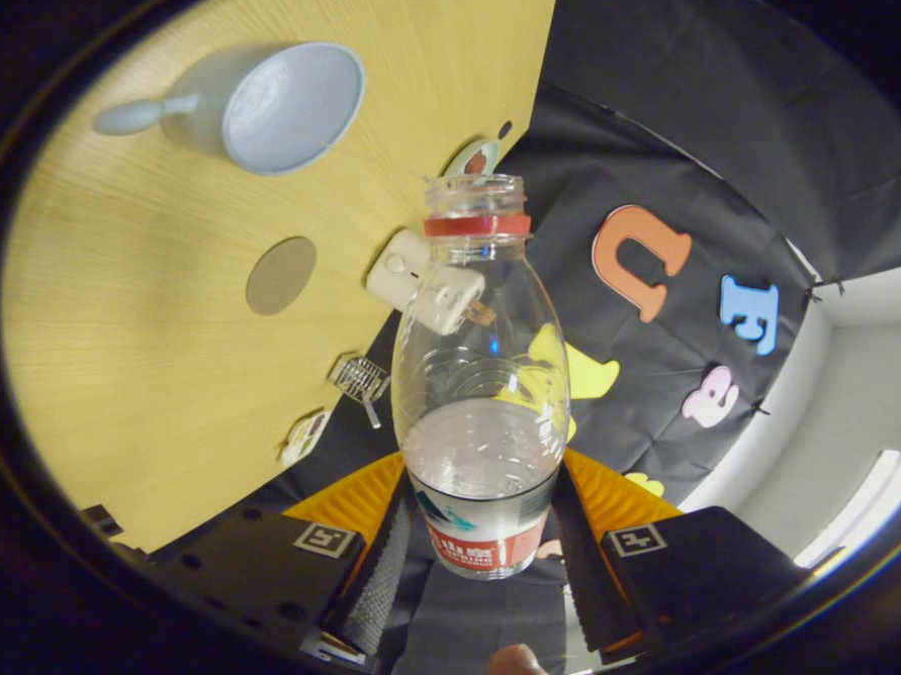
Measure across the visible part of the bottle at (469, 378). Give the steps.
Actual span ≈ 5.8 cm
Opposite edges: (390, 382), (569, 373)
Span in pixels = sqrt((569 - 390)^2 + (382 - 373)^2) = 179 px
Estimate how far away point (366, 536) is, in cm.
7.4
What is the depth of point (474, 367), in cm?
9.3
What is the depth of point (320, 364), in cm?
57.3
